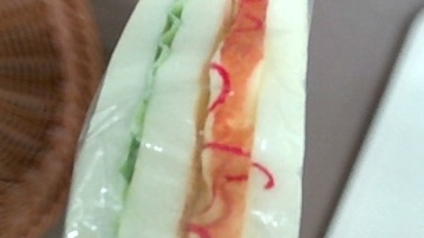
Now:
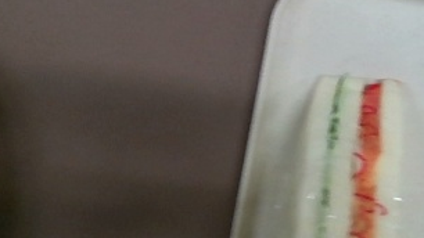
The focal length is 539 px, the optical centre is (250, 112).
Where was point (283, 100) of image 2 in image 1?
[403, 93]
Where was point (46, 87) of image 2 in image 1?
hidden
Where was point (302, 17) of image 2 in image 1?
out of view
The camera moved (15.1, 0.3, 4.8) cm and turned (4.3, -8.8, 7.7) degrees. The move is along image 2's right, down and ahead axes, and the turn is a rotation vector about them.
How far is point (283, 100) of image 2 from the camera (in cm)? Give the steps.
In image 1: (403, 93)
Lens distortion: small
Corrected for the turn = (403, 93) rotated by (-4.3, 8.8, -7.7) degrees = (495, 106)
Shift in x = 495 - 283 = 212 px
Pixels from centre = 495 - 250 = 245 px
Depth = (focal length × move right - pixels from centre × move ahead) / shift = (539 × 15.1 - 245 × 4.8) / 212 = (8138.9 - 1176) / 212 = 6962.9 / 212 = 32.8 cm
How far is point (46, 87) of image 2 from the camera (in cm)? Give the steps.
In image 1: hidden, so can't triangulate
Estimated depth ≈ 34.4 cm
